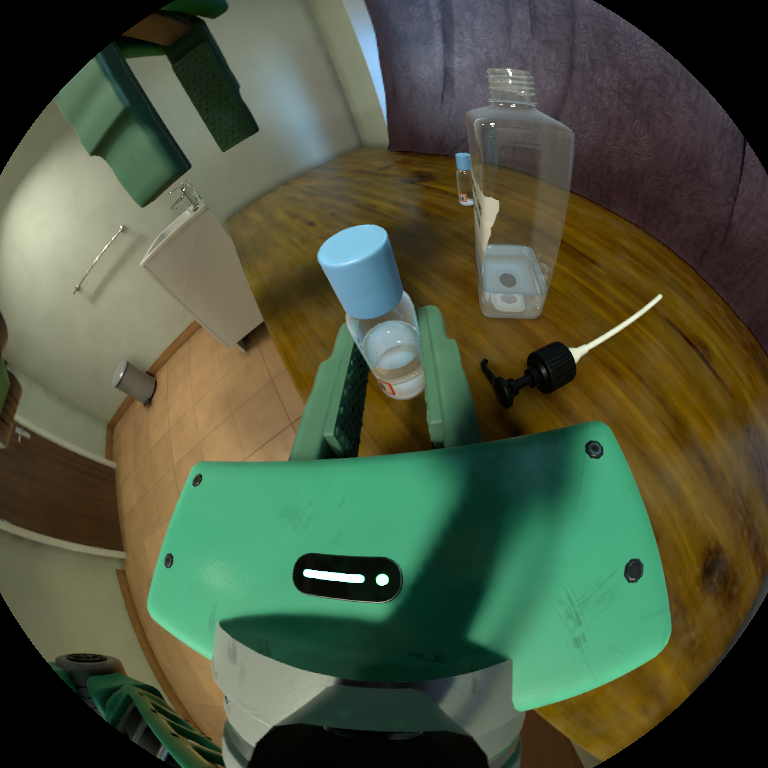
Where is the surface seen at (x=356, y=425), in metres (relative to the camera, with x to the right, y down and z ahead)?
(-0.010, 0.016, 0.098)

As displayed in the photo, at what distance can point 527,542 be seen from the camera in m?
0.031

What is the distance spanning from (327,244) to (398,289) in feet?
0.092

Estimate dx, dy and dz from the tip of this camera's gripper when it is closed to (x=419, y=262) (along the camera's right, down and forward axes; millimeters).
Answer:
(38, -113, 155)

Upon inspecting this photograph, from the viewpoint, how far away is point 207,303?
3.608 ft

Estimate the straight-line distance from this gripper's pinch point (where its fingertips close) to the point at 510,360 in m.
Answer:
0.127

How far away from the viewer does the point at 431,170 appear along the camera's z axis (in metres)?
0.456

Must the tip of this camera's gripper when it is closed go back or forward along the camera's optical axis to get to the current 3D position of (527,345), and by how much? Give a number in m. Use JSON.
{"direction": "forward", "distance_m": 0.071}

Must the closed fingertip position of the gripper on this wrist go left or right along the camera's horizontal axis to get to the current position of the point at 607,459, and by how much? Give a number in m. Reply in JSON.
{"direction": "right", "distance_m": 0.037}

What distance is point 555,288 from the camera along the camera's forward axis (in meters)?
0.233

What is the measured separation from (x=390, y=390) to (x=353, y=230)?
0.079 meters

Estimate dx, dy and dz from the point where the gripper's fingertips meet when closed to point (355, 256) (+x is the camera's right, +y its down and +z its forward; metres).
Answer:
(-0.013, 0.000, -0.075)

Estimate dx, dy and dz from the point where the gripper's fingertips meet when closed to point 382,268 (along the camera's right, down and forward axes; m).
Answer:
(-0.006, 0.002, -0.069)

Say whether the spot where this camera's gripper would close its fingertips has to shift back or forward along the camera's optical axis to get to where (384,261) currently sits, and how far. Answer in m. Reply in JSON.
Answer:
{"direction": "back", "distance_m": 0.070}

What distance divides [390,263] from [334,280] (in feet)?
0.058

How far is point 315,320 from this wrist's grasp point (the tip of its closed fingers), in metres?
0.177

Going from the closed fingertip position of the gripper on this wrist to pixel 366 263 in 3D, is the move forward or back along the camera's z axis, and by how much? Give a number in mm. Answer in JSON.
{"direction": "back", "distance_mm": 74}

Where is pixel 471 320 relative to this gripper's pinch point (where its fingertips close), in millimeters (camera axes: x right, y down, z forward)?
(79, -25, 98)

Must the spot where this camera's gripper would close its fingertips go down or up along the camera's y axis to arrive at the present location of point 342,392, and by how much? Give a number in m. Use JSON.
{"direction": "down", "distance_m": 0.039}

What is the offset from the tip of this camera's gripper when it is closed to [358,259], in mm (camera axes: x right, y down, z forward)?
(-12, 2, -75)
